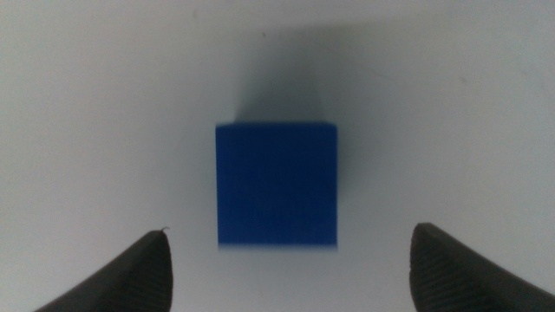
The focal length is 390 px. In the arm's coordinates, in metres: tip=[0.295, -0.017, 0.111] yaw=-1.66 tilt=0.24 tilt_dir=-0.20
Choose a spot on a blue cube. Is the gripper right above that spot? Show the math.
Blue cube: at (275, 185)
Spot straight below the gripper: (284, 217)
Gap right in the image ≈ -0.003 m
Gap up in the image ≈ 0.014 m
Image right, in the arm's axes = (cos(yaw), sin(yaw)) = (cos(-1.66), sin(-1.66)) = (-0.089, -0.996)
Image up, in the arm's axes = (-sin(yaw), cos(yaw)) = (0.996, -0.089)
Move = gap right × image right + gap up × image up = -0.003 × (-0.089, -0.996) + 0.014 × (0.996, -0.089) = (0.014, 0.002) m
New position = tip + move = (0.295, -0.017) + (0.014, 0.002) = (0.309, -0.015) m
Distance to move = √(0.014² + 0.002²) = 0.014 m
Lined up (within 0.02 m)? 0.014 < 0.02, so yes
